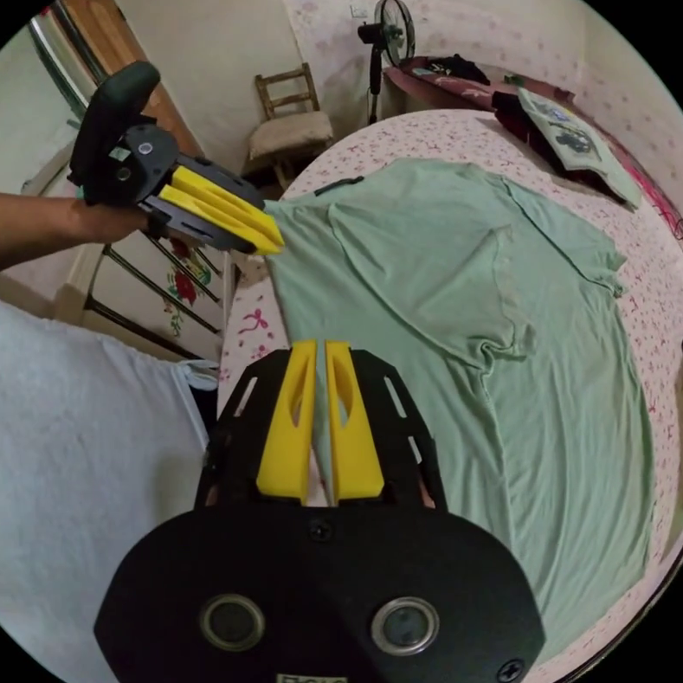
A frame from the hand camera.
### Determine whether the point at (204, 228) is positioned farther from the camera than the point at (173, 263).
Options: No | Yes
No

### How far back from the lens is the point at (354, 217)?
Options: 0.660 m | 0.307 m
0.307 m

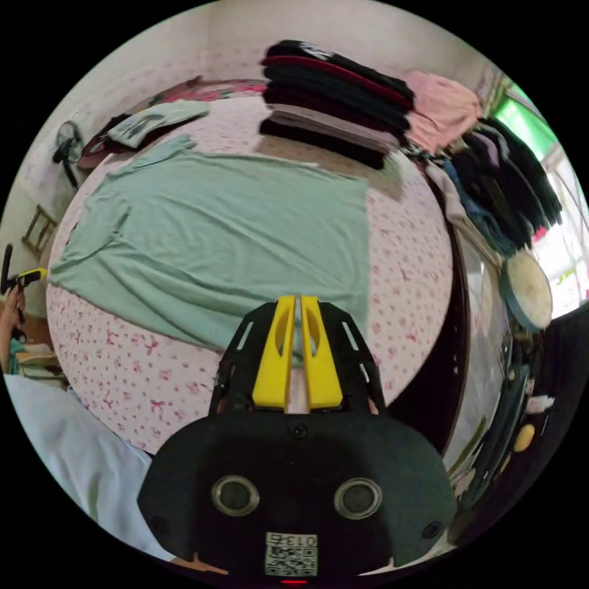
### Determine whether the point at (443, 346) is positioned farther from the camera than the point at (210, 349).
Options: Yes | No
Yes

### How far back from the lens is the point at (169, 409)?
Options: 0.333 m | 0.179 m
0.179 m

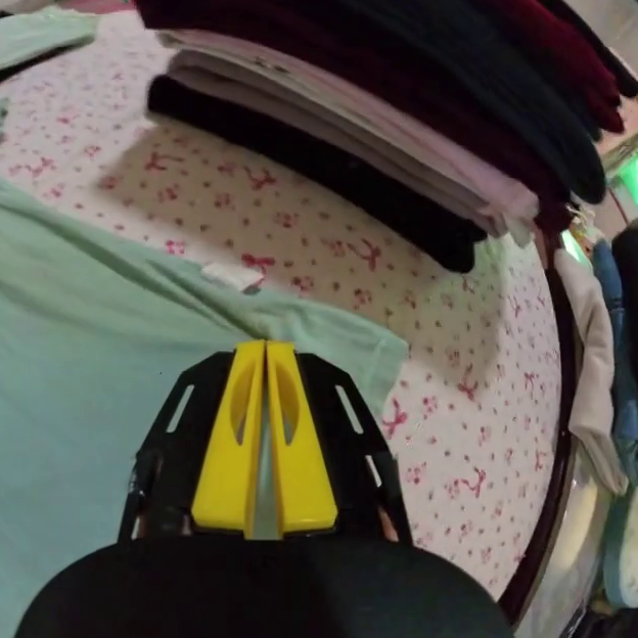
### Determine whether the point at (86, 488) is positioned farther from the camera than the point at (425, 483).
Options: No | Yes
No

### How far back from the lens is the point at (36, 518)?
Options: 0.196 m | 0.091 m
0.091 m

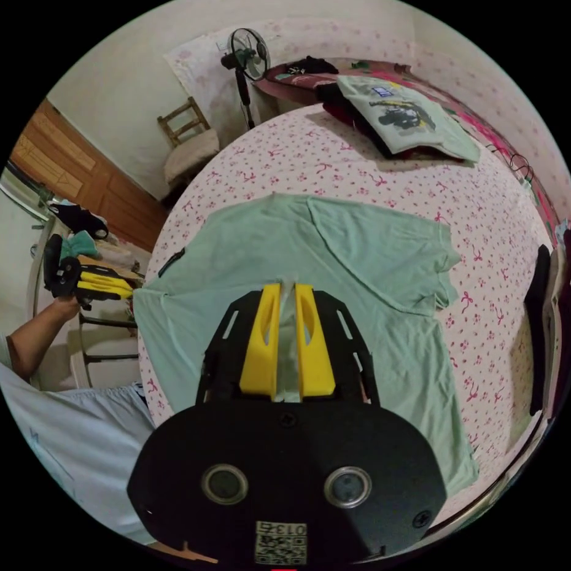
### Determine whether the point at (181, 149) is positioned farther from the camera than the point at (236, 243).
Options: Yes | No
Yes

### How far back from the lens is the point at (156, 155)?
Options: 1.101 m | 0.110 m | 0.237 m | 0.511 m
1.101 m

